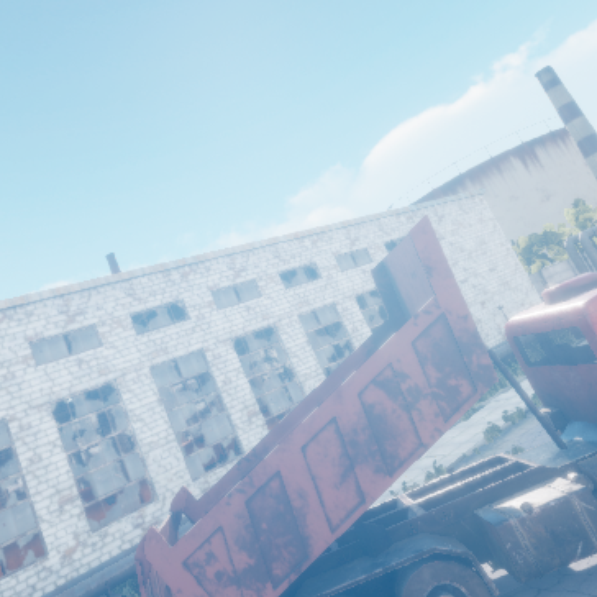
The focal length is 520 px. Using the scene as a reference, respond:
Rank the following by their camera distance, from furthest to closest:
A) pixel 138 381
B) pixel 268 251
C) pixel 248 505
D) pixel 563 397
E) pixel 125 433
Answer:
pixel 125 433
pixel 268 251
pixel 138 381
pixel 563 397
pixel 248 505

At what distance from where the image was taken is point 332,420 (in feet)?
26.4

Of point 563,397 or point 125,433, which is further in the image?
point 125,433

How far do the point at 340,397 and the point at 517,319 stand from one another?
460 cm

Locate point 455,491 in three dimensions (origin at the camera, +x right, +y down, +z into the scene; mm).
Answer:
(2483, 3198, 9437)

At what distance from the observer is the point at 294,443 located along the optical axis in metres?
7.92

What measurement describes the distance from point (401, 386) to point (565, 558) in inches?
118

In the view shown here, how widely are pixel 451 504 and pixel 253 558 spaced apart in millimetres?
3227

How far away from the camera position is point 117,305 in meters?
22.4

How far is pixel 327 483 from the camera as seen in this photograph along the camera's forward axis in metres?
7.91

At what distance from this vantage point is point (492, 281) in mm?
39991

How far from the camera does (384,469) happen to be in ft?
26.1

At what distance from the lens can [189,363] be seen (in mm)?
43771

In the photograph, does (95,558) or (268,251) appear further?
(268,251)

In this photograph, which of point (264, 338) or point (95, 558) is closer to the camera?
point (95, 558)

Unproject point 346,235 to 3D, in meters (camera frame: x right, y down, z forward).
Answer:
(2.67, -3.85, 32.90)

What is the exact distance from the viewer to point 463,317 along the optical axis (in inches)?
330

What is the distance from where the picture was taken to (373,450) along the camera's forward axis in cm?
799

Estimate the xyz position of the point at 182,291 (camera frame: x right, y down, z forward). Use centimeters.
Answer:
(-569, -32, 2467)

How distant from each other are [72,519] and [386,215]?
25.6m

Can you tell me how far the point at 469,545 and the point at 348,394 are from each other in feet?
9.93

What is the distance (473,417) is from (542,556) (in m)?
15.1

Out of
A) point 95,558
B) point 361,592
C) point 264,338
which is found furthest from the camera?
point 264,338
